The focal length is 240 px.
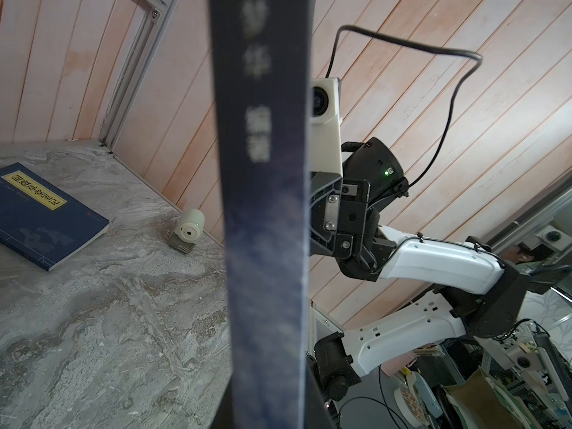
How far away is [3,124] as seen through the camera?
424 mm

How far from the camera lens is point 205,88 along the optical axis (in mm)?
627

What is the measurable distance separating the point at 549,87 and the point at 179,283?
35.62 inches

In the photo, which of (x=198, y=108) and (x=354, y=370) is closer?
(x=354, y=370)

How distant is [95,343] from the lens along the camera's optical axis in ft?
1.032

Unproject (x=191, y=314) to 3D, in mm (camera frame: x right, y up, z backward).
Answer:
(-185, -182, -452)

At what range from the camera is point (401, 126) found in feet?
2.081

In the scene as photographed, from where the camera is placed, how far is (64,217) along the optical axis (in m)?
0.398

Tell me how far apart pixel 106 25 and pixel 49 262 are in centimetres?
47.5

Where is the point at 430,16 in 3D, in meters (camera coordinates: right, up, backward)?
(0.321, 0.413, -0.568)

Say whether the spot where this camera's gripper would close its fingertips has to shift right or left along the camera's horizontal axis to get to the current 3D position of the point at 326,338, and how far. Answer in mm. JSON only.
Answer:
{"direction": "right", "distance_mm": 88}

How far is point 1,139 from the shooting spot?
0.435 metres

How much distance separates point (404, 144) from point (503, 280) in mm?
376

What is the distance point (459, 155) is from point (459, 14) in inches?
11.29

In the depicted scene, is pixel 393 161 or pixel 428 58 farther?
pixel 428 58

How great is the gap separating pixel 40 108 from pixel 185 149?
0.304 metres

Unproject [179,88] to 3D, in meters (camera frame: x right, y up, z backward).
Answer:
(-0.286, 0.313, -0.627)

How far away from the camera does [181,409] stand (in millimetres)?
59

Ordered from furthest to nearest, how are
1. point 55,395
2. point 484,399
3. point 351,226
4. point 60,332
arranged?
point 484,399 → point 60,332 → point 55,395 → point 351,226

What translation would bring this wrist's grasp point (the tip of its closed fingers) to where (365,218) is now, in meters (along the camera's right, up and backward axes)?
(0.087, 0.048, -0.157)

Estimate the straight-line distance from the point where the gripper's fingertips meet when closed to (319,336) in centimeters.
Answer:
65.7

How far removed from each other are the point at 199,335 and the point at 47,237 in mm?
293

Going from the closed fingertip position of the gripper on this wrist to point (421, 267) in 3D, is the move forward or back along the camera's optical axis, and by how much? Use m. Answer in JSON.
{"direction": "forward", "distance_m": 0.257}

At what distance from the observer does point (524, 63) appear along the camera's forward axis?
1.888ft

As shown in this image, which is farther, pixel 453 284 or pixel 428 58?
pixel 428 58

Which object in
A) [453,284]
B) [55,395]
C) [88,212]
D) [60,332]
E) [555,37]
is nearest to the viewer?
[55,395]

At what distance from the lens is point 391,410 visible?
2.017 feet
